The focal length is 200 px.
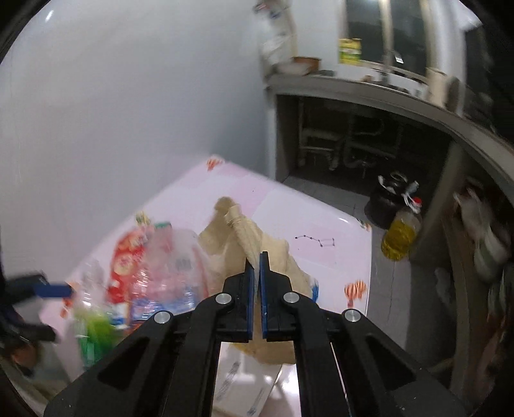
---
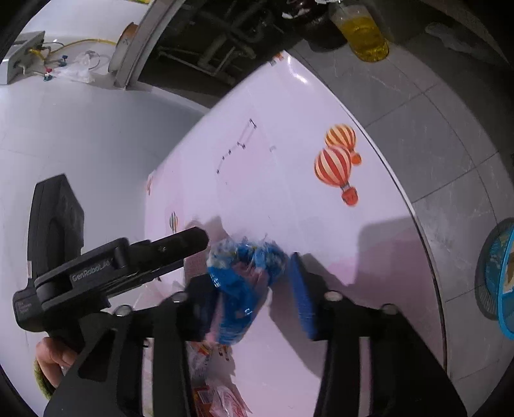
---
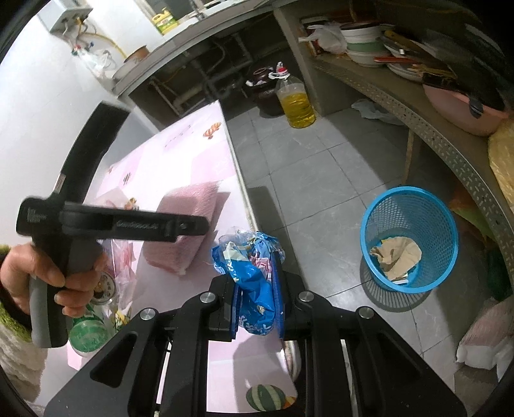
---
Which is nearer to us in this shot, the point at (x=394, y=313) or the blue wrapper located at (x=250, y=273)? the blue wrapper located at (x=250, y=273)
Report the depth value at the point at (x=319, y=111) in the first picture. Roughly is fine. 130cm
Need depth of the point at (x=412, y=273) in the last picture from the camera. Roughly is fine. 44cm
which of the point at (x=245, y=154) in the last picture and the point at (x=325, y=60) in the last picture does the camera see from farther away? the point at (x=245, y=154) in the last picture
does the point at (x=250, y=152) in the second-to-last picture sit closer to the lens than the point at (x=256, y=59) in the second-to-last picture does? yes
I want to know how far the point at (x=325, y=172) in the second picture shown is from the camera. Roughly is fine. 13cm
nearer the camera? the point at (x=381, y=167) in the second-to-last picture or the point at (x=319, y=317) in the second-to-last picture the point at (x=319, y=317) in the second-to-last picture
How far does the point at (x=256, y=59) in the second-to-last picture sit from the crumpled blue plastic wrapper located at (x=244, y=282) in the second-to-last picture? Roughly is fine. 146cm
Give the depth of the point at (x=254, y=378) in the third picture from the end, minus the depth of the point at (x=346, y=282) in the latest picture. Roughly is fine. -38cm
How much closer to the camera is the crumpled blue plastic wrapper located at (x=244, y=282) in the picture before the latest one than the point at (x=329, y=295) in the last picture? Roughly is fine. 46cm
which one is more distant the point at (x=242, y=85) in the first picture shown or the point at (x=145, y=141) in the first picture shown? the point at (x=242, y=85) in the first picture shown
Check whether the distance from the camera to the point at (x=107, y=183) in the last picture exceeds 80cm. no
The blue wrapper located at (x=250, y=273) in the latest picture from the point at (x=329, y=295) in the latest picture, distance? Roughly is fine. 57cm
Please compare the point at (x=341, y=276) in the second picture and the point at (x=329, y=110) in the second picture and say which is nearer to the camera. the point at (x=341, y=276) in the second picture
